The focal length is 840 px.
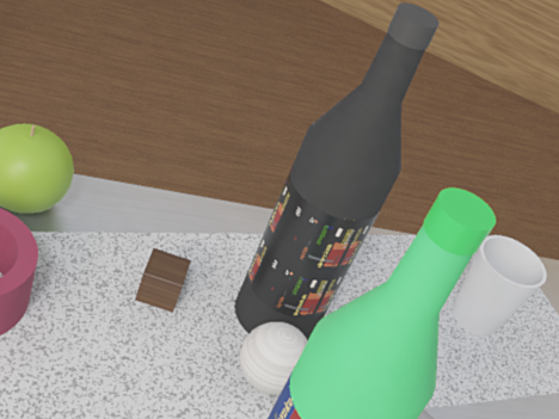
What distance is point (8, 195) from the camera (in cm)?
69.0

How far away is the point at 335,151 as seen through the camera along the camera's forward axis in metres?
0.591

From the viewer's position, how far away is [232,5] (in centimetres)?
288.7

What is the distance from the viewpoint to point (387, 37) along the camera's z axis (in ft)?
1.837

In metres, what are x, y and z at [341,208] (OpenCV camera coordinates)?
(0.045, -0.001, 0.608)

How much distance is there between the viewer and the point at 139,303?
0.693 metres

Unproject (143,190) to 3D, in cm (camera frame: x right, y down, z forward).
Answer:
(-12.8, -1.8, 80.4)

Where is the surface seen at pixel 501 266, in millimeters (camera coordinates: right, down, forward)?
(218, 56, 810)

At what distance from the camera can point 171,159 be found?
2132 mm

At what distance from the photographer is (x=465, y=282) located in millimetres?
793

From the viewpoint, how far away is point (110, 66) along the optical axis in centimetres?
235.9

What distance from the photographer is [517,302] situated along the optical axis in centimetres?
76.4
